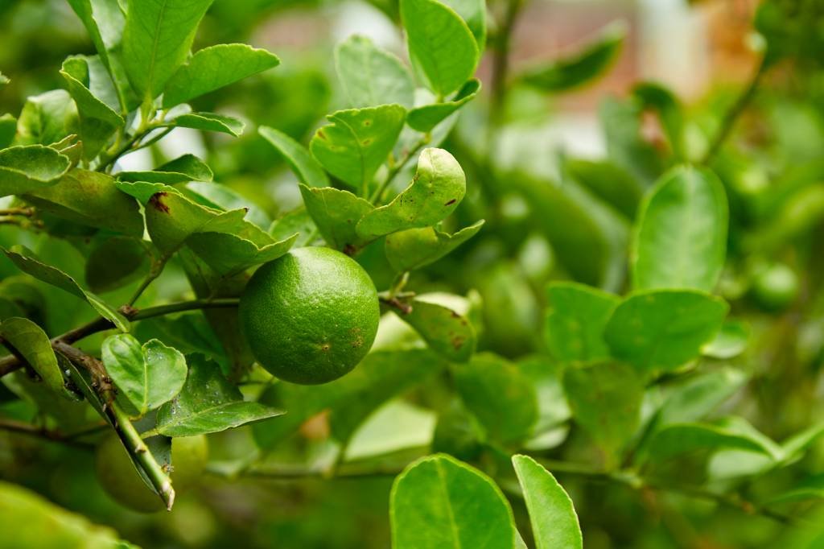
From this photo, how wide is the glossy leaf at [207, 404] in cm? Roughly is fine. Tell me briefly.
2 cm or so.
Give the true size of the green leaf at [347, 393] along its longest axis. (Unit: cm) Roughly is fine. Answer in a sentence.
That's around 8 cm.
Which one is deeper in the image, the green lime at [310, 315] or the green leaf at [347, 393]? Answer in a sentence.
It would be the green leaf.
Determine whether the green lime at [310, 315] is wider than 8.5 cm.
No
